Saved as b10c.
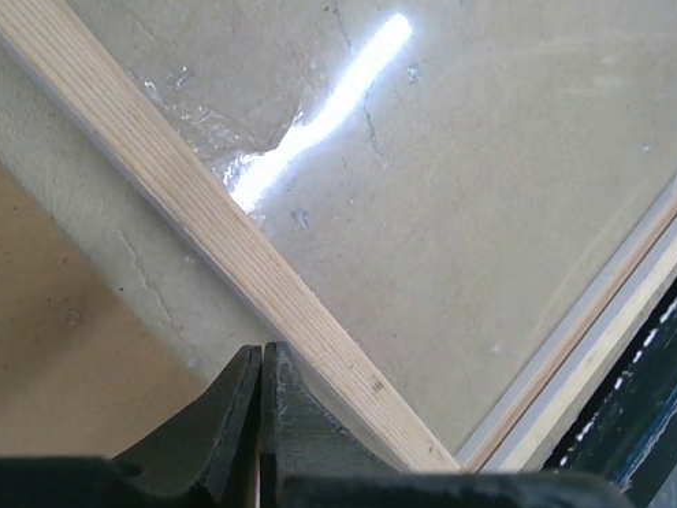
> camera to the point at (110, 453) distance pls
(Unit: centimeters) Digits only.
18.7
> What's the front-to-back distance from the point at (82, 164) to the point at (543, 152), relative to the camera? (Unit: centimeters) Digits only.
11.0
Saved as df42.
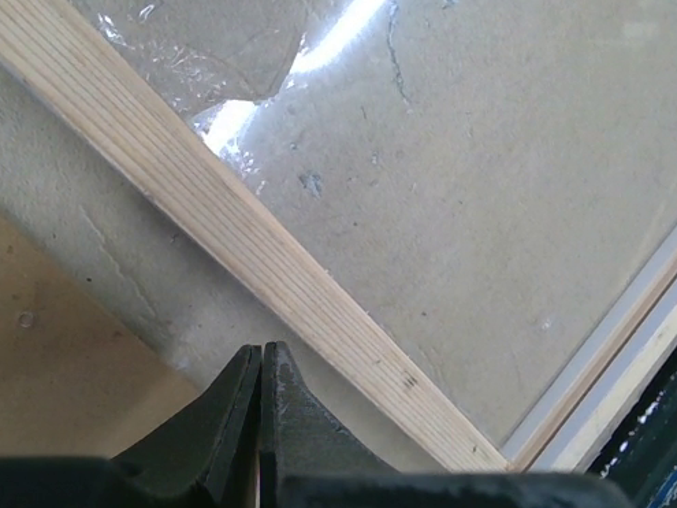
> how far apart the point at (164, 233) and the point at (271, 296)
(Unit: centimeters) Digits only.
3.3
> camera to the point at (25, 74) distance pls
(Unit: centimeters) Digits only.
11.3
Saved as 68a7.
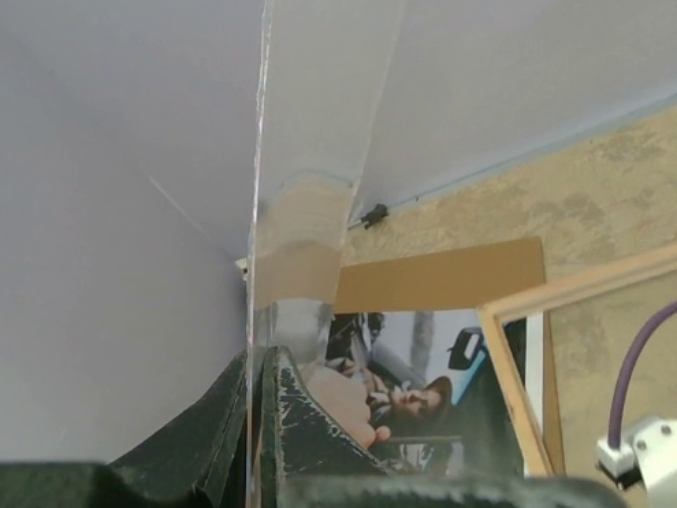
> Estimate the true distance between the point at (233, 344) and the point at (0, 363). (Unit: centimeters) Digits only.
39.8
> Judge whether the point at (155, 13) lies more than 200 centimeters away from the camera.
No.
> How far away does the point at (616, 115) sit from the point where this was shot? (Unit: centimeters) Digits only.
75.9
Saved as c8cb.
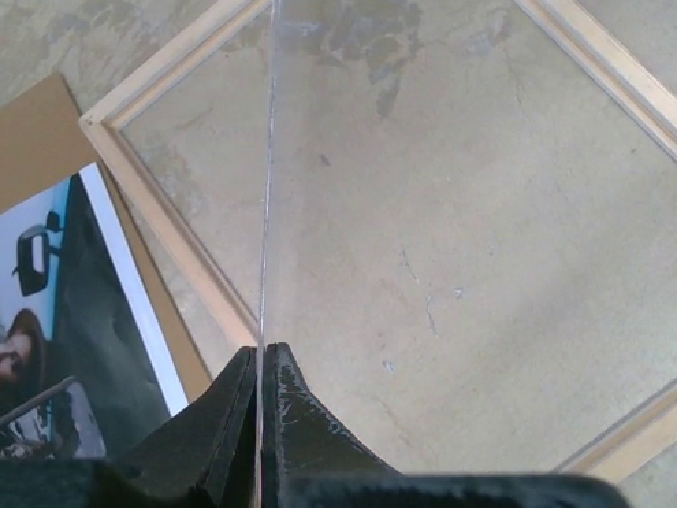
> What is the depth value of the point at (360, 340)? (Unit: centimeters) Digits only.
41.7
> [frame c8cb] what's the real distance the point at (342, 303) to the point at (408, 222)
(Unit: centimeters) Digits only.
7.4
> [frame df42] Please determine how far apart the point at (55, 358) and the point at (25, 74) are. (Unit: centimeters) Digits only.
6.9
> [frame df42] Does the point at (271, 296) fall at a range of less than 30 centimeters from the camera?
Yes.
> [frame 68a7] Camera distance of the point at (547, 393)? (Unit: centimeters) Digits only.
60.5
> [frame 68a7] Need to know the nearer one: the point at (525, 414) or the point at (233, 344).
point at (525, 414)
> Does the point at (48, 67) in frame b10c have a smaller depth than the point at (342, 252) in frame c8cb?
Yes.
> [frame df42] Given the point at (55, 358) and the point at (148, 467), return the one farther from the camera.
point at (55, 358)
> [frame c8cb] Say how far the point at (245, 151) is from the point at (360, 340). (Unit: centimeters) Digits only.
16.7
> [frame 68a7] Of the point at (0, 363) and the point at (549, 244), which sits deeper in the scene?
point at (549, 244)
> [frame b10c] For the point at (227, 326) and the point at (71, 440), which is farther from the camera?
point at (227, 326)
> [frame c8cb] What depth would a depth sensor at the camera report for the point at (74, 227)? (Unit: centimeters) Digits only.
45.1
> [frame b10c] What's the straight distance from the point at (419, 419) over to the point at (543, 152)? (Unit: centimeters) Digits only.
13.4
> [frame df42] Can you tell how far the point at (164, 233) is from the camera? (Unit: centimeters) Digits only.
15.3
